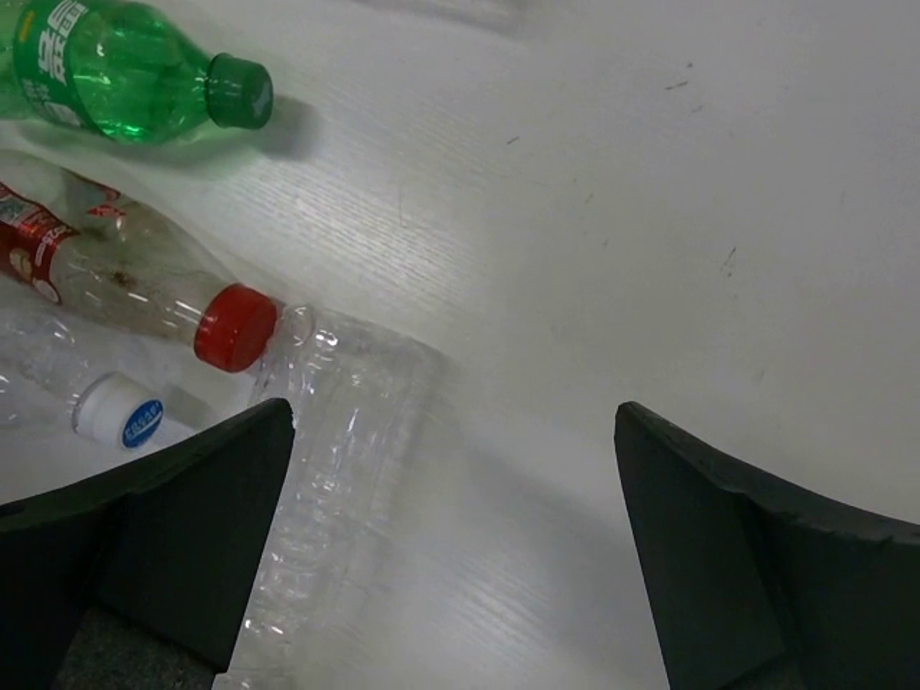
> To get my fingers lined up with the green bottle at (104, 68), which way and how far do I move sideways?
Left 15.3 centimetres.
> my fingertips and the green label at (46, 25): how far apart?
24.9 centimetres.
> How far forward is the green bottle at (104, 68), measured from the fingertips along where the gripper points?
16.0 centimetres.
